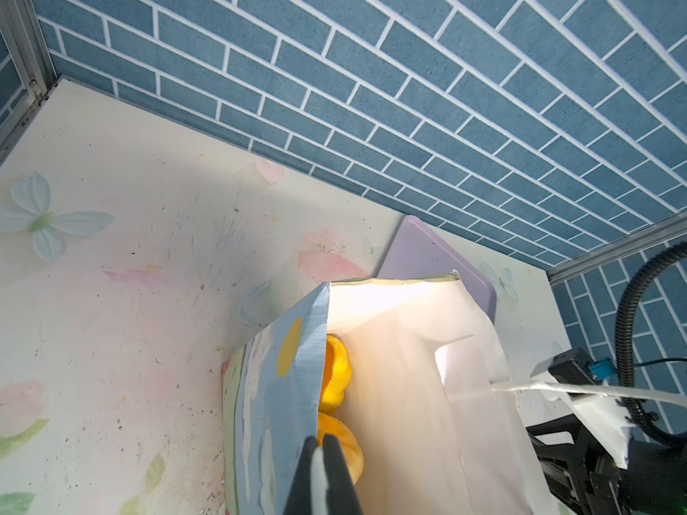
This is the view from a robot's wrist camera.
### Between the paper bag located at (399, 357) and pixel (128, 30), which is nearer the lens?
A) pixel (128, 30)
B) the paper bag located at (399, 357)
B

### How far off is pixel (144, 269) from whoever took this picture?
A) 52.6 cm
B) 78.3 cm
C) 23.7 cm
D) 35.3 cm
D

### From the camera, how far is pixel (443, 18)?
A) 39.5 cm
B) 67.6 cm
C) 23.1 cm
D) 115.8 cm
A

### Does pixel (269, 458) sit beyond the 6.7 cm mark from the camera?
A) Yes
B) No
A

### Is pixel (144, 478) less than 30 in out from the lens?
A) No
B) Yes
B

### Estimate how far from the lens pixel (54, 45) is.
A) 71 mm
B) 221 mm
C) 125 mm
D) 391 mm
D

